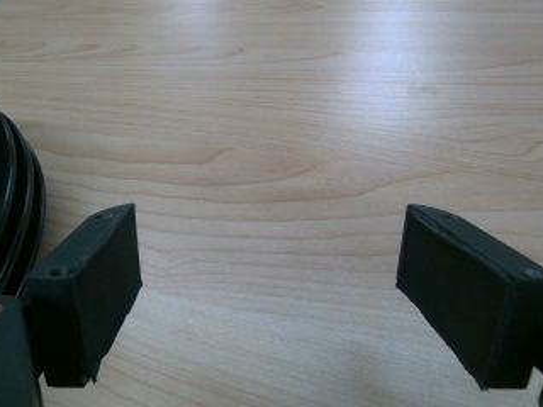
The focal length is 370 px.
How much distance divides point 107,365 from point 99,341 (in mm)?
77

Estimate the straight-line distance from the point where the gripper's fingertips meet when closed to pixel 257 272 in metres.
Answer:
0.049

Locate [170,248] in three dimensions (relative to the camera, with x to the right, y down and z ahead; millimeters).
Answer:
(-46, 21, 165)

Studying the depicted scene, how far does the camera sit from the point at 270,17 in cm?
27.8

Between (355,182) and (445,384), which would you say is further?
(355,182)

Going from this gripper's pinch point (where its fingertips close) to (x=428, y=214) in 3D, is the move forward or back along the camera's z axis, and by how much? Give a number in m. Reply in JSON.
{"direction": "back", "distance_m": 0.020}

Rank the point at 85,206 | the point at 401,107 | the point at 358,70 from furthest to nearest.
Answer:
1. the point at 358,70
2. the point at 401,107
3. the point at 85,206

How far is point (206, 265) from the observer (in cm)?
15.9

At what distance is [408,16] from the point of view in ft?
0.875

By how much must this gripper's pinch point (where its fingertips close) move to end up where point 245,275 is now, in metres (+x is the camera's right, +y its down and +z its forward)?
(-0.010, 0.022, 0.043)

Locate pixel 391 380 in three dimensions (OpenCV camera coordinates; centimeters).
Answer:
(4.1, 6.2, 13.2)

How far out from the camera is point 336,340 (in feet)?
0.458

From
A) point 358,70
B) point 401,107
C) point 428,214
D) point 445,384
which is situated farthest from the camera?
point 358,70

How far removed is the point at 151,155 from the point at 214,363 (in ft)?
0.387

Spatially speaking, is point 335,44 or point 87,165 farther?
point 335,44

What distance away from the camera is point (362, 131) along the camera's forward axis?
203 millimetres

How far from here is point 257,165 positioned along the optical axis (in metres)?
0.192

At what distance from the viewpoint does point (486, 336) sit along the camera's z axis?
0.240ft

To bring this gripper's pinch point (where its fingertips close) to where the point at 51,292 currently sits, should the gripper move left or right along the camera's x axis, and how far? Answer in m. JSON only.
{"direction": "left", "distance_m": 0.038}

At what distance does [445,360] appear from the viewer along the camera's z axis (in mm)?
135

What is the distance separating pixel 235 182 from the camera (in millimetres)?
186

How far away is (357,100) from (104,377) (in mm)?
188

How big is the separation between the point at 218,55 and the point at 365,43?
100mm

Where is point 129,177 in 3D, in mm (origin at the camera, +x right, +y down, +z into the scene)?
(-76, -14, 192)

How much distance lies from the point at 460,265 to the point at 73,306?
0.250 ft

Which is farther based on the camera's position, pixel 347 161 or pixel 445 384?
pixel 347 161

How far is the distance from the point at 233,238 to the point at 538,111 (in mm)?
173
